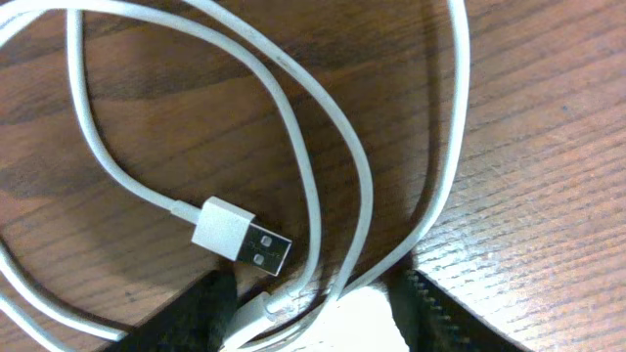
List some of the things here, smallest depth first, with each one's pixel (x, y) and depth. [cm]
- white USB cable: [184, 210]; 8.8 cm
- white USB cable: [251, 320]; 9.5 cm

